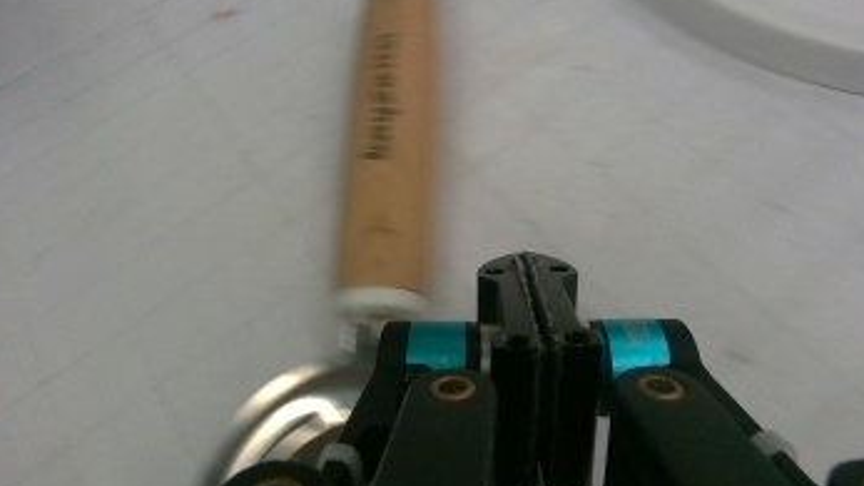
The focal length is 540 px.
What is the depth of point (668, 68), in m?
0.156
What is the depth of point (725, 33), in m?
0.153
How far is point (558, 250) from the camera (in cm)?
13.2
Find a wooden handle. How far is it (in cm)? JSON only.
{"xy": [387, 233], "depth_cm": 12.3}
